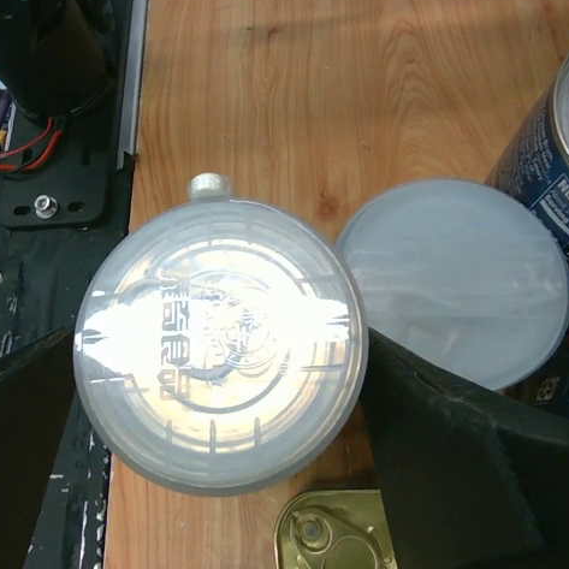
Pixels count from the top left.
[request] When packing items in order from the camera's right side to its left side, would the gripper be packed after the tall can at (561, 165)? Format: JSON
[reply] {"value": "yes"}
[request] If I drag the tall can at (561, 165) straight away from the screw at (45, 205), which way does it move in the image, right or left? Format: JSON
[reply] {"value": "right"}
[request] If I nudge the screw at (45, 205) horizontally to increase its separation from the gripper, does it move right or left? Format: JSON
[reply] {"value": "left"}
